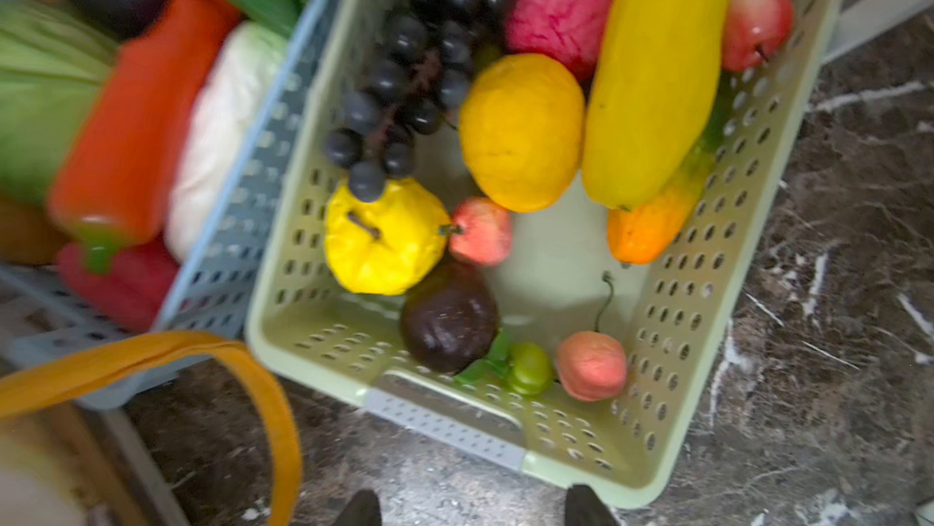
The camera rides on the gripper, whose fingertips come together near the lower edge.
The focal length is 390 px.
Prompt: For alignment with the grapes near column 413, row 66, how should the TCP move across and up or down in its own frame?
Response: 26 mm to the left; 93 mm up

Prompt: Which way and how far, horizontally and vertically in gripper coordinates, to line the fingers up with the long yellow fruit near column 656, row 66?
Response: 82 mm to the right; 92 mm up

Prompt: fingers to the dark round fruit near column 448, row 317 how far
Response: 116 mm

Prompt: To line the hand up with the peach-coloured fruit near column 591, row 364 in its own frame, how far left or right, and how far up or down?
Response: 69 mm to the right; 47 mm down

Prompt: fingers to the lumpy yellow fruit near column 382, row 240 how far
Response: 137 mm

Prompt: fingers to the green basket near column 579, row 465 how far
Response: 107 mm

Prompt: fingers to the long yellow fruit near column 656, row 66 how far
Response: 178 mm

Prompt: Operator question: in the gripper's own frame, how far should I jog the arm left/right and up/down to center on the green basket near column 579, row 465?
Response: 52 mm to the right; 66 mm down

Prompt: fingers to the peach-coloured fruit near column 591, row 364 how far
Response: 142 mm

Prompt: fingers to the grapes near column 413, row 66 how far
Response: 176 mm

